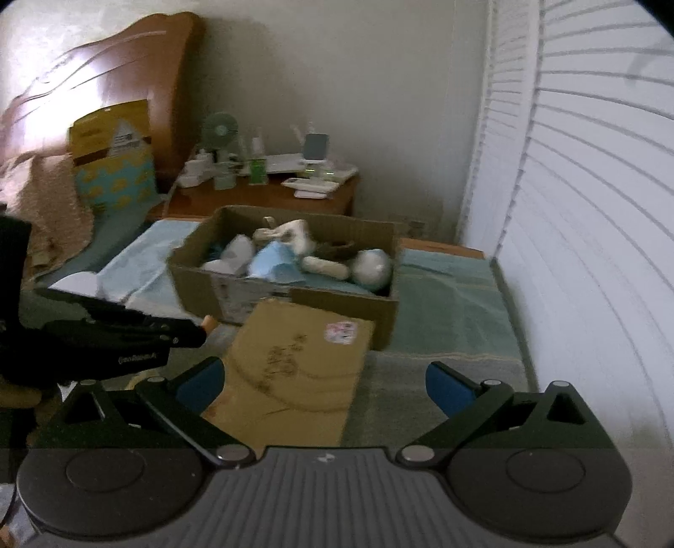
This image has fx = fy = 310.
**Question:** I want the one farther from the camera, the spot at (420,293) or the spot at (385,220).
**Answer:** The spot at (385,220)

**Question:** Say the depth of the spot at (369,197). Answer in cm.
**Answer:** ~95.8 cm

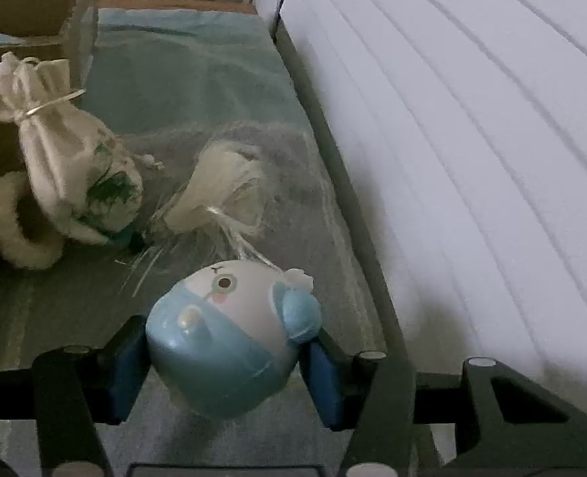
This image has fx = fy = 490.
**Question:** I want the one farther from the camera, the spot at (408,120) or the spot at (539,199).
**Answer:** The spot at (408,120)

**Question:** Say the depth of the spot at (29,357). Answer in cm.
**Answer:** ~16.9 cm

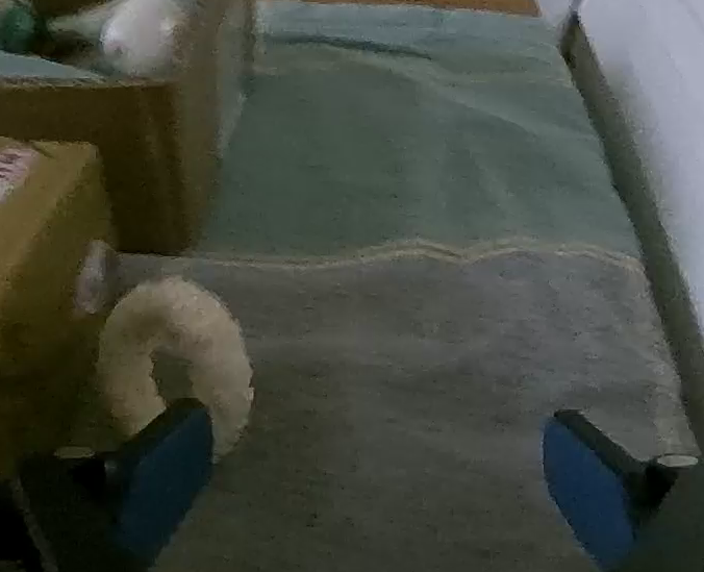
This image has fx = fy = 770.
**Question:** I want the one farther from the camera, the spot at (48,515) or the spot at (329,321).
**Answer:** The spot at (329,321)

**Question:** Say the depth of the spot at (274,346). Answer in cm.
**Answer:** ~21.1 cm

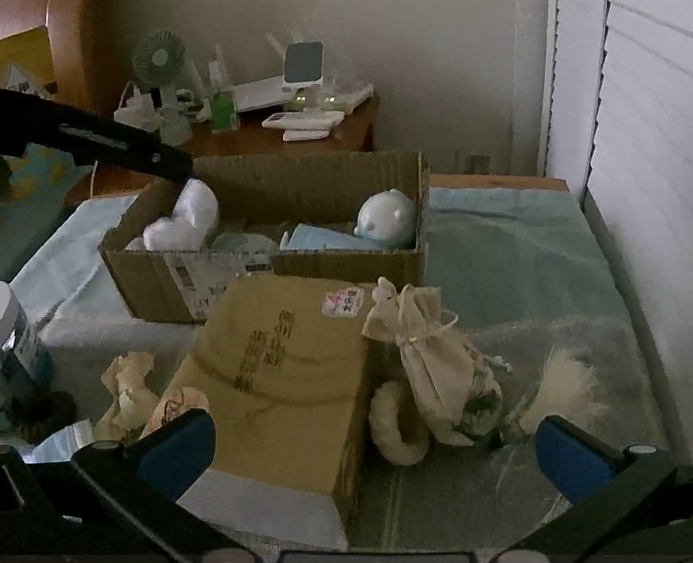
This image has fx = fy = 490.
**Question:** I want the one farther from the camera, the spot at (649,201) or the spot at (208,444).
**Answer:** The spot at (649,201)

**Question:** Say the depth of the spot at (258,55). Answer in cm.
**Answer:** ~94.5 cm

